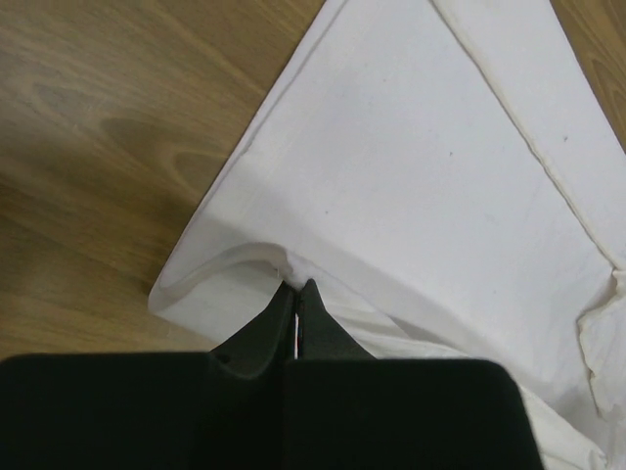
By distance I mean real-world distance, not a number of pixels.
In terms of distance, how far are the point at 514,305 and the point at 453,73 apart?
0.682 ft

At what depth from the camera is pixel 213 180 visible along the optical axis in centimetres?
20.4

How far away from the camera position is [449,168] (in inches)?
10.79

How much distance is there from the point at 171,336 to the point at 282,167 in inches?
4.42

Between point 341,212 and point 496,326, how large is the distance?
0.193 metres

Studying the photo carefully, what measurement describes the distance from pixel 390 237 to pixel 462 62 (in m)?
0.129

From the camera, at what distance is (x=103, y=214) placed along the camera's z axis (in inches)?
7.25

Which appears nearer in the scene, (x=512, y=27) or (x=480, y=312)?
(x=512, y=27)

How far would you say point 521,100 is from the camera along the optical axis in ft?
0.953

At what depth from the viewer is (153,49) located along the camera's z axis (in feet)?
0.587

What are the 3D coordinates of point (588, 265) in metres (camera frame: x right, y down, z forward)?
(0.278, 0.027, 0.386)

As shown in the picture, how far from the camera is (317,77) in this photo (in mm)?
217

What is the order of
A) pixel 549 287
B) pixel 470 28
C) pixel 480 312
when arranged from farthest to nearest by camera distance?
pixel 549 287, pixel 480 312, pixel 470 28

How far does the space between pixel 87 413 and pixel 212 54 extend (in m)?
0.195

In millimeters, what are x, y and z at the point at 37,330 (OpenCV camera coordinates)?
(-133, 43, 181)

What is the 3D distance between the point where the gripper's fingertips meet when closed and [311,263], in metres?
0.083

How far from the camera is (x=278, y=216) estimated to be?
0.223m

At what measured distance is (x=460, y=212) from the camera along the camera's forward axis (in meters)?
0.288

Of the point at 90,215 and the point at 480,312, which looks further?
the point at 480,312

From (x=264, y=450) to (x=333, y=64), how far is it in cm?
20.8

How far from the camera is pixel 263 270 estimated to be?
0.216 m

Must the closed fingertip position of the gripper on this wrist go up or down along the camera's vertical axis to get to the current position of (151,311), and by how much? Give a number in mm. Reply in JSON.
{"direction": "down", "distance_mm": 20}

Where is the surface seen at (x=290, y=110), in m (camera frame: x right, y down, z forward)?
(-0.014, -0.072, 0.214)

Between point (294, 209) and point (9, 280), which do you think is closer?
point (9, 280)

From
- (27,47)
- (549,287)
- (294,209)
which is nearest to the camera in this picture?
(27,47)

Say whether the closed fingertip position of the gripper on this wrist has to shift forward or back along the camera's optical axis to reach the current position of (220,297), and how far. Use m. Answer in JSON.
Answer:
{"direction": "forward", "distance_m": 0.064}

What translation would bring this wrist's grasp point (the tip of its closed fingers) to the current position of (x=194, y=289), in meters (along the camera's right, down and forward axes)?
(-0.059, 0.008, 0.058)
